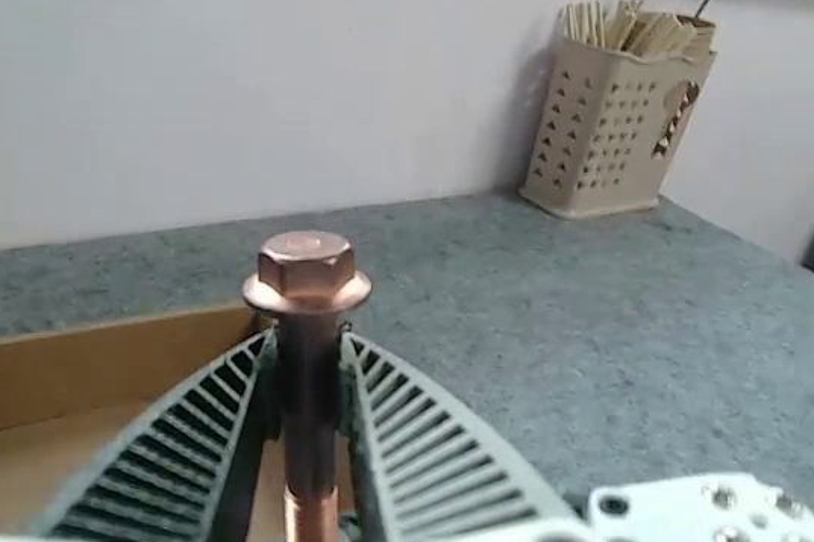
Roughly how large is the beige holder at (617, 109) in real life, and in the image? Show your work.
Physical size ≈ 15.4 cm
Edge pixels: (592, 215), (636, 56)
Size in pixels = sqrt((636 - 592)^2 + (215 - 56)^2) = 165 px
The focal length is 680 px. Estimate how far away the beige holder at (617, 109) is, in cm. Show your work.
Depth = focal length * physical size / size in pixels = 680 * 15.4 / 165 = 63.5 cm
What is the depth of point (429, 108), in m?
0.60
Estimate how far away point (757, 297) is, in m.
0.56
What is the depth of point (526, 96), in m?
0.65
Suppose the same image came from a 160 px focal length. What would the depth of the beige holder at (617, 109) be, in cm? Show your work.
Depth = focal length * physical size / size in pixels = 160 * 15.4 / 165 = 14.9 cm
